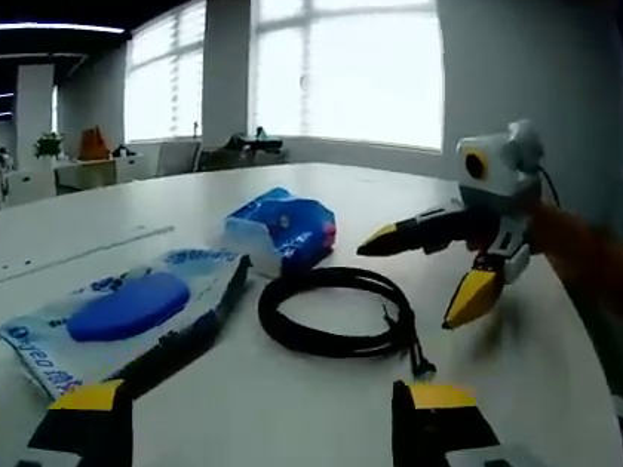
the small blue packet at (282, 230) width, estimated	10.2 centimetres
